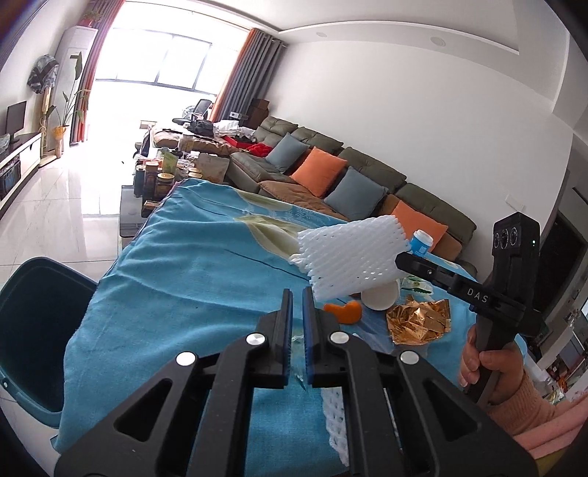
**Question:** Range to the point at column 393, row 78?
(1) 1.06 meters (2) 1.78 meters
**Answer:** (2)

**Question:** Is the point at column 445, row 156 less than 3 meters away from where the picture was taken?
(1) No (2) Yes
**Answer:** (2)

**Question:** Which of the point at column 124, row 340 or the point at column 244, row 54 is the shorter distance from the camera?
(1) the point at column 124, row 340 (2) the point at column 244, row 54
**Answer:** (1)

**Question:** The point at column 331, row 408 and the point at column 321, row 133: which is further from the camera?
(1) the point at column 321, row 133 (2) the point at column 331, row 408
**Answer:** (1)

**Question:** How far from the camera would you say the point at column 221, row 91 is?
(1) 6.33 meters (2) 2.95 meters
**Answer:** (2)

